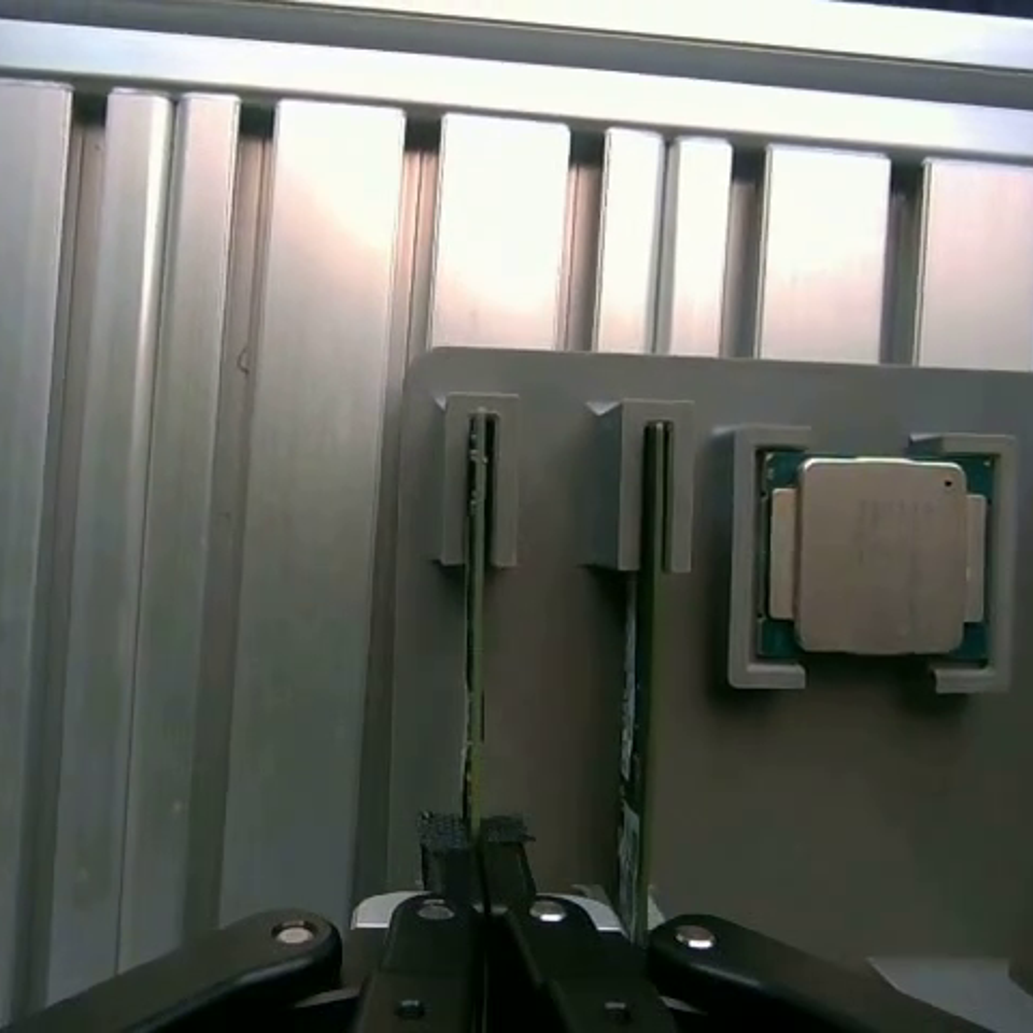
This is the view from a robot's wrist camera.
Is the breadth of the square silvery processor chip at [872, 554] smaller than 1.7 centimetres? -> no
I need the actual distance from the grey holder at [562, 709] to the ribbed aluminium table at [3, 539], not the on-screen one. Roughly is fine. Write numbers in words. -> fourteen centimetres
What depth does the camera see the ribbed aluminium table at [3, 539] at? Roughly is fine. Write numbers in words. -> twenty centimetres
